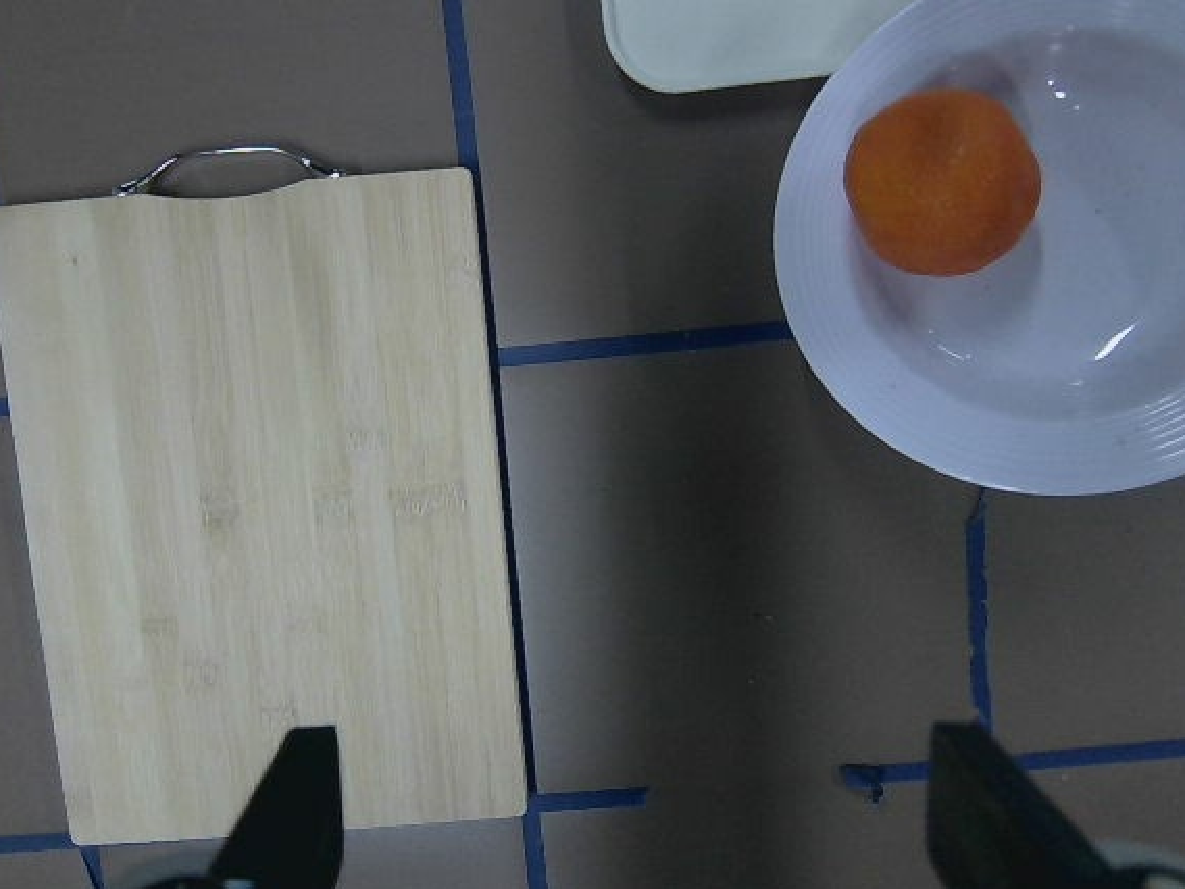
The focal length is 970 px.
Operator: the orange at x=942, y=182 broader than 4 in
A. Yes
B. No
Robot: B
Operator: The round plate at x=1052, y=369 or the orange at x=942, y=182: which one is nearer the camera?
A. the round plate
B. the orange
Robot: B
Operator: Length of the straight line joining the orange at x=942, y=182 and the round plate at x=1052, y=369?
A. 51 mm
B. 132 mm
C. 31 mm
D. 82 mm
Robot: B
